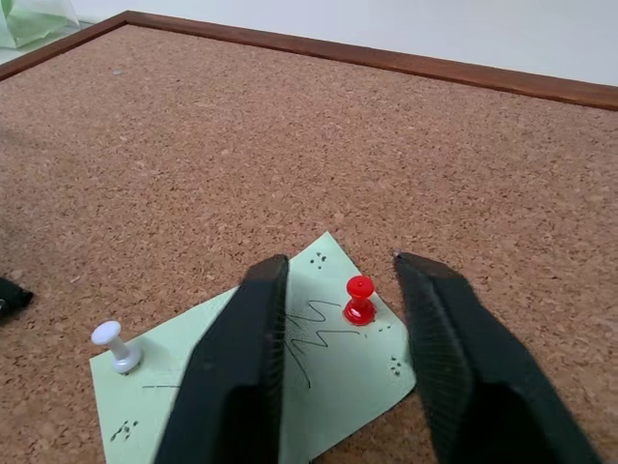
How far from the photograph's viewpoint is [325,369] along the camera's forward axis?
94 millimetres

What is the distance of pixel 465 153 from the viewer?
0.483 ft

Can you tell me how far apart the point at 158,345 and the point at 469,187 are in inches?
4.45

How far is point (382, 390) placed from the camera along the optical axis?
89mm

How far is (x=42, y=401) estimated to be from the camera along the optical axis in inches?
3.72

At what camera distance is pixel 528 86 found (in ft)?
0.566

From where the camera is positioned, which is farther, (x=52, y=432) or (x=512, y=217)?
(x=512, y=217)

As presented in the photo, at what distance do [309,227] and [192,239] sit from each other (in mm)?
39

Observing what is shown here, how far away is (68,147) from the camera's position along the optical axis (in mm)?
174

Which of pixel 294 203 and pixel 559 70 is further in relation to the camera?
pixel 559 70

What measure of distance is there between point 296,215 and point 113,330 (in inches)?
2.61

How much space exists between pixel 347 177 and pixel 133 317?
0.086 meters

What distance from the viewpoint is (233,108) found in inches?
7.28

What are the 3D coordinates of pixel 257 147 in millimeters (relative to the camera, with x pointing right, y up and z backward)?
(-20, 36, -161)

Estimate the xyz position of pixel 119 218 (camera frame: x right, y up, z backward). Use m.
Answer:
(-0.067, 0.005, -0.138)

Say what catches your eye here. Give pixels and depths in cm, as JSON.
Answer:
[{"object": "green note", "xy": [328, 387], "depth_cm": 9.1}, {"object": "red pushpin", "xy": [359, 297], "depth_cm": 9.4}]

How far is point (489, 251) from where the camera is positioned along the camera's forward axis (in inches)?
4.52

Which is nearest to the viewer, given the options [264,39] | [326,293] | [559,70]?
[326,293]
